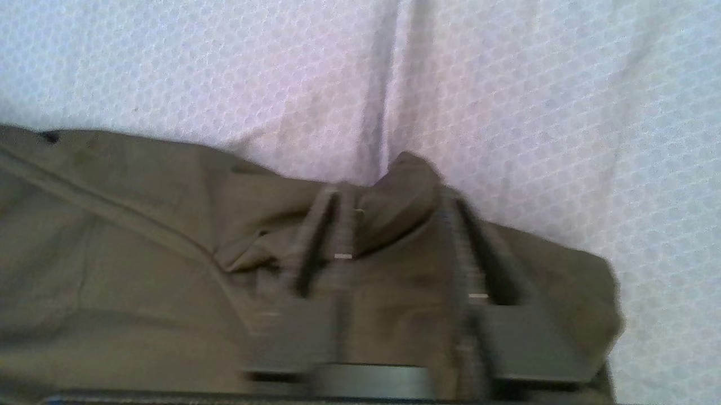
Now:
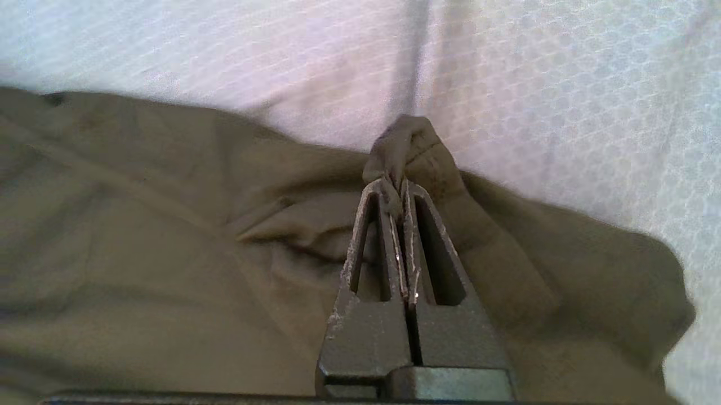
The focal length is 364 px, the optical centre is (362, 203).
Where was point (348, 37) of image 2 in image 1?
[321, 76]
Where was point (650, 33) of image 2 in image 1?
[592, 69]
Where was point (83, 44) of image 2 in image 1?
[79, 84]
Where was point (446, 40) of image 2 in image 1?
[410, 77]
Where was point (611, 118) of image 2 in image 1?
[561, 146]
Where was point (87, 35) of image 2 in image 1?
[82, 76]
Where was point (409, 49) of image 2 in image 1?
[377, 86]
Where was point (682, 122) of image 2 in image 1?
[625, 149]
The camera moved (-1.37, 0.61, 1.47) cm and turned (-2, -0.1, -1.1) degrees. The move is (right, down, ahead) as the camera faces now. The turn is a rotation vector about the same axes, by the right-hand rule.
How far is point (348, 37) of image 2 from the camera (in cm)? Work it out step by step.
Same point in image 1: (321, 76)
Lens distortion: small
With the camera's turn undone = (321, 76) rotated by (2, 0.1, 1.1) degrees = (324, 61)
Parallax in x = 324 - 348 = -24 px
Pixels from centre = 324 - 362 = -38 px
Depth = (focal length · move right - pixels from centre · move ahead) / parallax = (364 · (-1.37) - (-38) · 1.47) / (-24) = (-498.68 - (-55.86)) / (-24) = -442.82 / (-24) = 18.5 cm
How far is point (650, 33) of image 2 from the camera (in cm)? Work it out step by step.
Same point in image 1: (592, 69)
Lens distortion: small
With the camera's turn undone = (592, 69) rotated by (2, 0.1, 1.1) degrees = (599, 59)
Parallax in x = 599 - 650 = -51 px
Pixels from centre = 599 - 362 = 237 px
Depth = (focal length · move right - pixels from centre · move ahead) / parallax = (364 · (-1.37) - 237 · 1.47) / (-51) = (-498.68 - 348.39) / (-51) = -847.07 / (-51) = 16.6 cm
